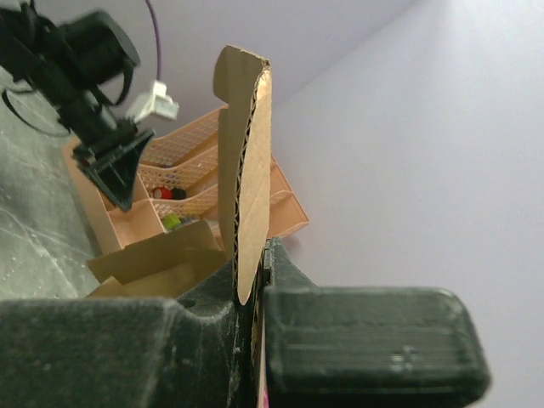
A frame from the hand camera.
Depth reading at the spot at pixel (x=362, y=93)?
857 mm.
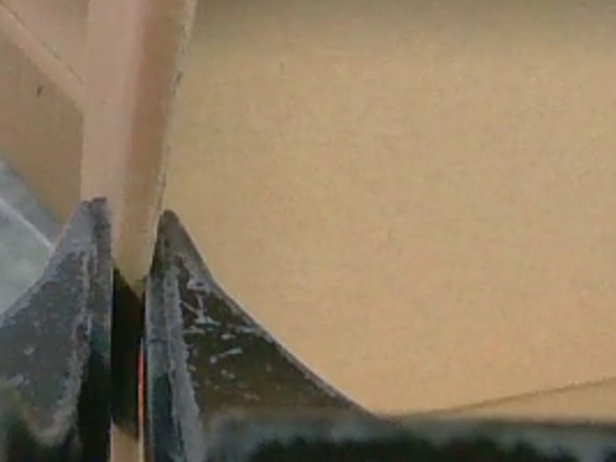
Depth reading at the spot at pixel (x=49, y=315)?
97 mm.
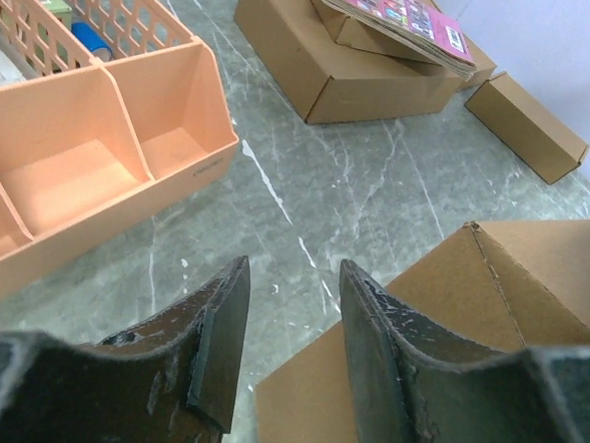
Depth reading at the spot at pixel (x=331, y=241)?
351 mm.
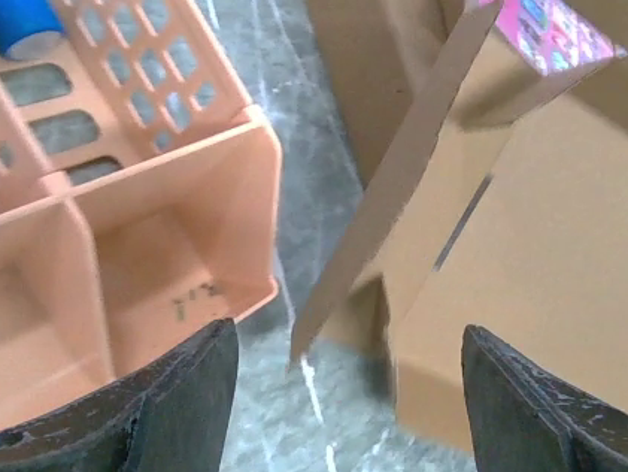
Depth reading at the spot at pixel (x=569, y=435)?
78 mm.
